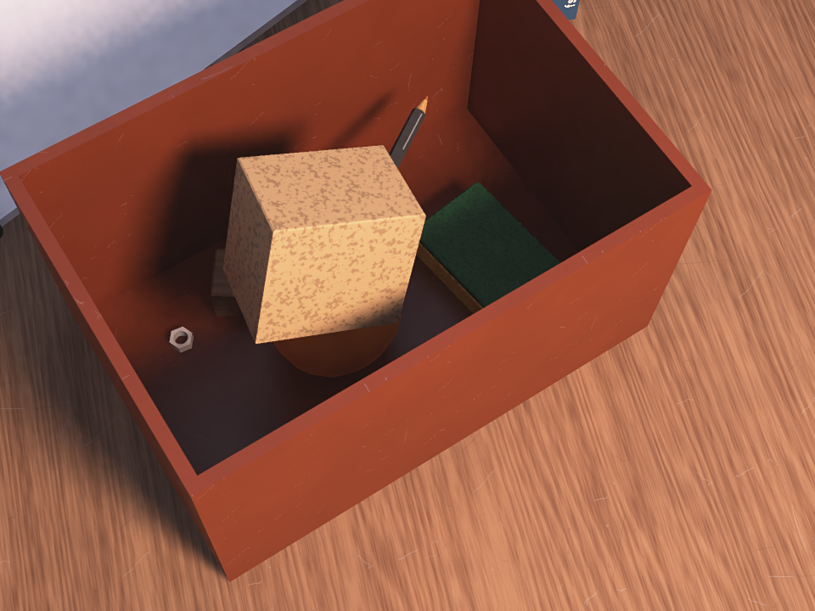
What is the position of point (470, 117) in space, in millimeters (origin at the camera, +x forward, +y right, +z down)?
(866, 43, -127)

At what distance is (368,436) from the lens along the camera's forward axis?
65.9cm

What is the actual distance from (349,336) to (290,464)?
120 mm

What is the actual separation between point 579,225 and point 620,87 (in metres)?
0.14

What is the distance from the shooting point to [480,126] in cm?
86.3

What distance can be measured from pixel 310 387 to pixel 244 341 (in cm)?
5.1

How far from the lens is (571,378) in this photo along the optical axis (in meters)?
0.79

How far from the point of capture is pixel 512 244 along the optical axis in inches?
31.31

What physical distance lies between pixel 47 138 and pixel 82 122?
0.03m

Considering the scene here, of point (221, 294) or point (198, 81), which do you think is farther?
point (221, 294)

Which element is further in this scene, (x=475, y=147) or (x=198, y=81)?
(x=475, y=147)

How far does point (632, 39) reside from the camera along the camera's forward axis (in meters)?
0.90

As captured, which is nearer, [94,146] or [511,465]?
[94,146]

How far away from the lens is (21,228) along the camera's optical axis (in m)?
0.83

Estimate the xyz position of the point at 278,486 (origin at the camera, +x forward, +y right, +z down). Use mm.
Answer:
(641, -64, 90)

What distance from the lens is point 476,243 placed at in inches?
31.29

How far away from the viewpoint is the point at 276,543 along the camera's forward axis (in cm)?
72.3
